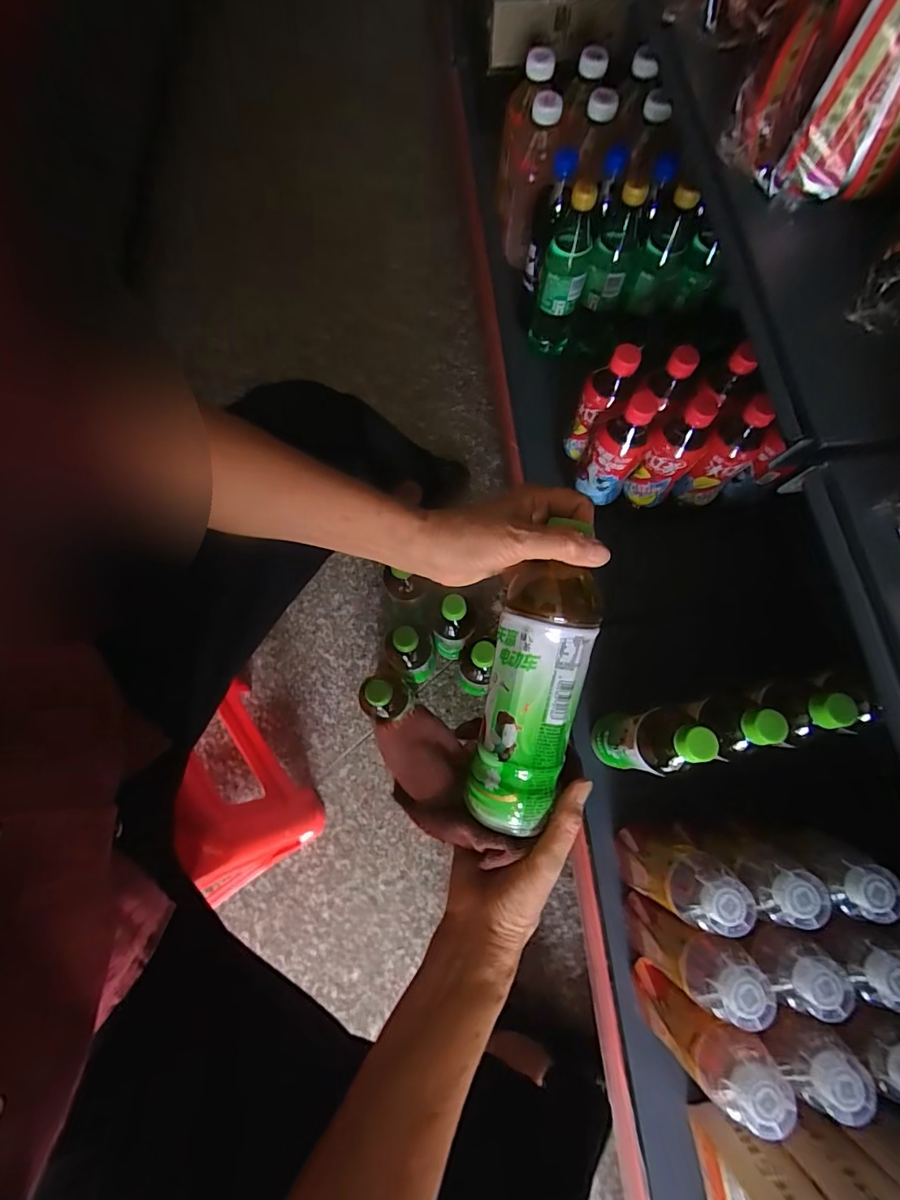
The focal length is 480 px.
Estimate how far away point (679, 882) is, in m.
0.459
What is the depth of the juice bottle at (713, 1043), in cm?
45.6
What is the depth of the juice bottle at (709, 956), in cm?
47.8
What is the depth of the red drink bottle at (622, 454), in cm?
58.9
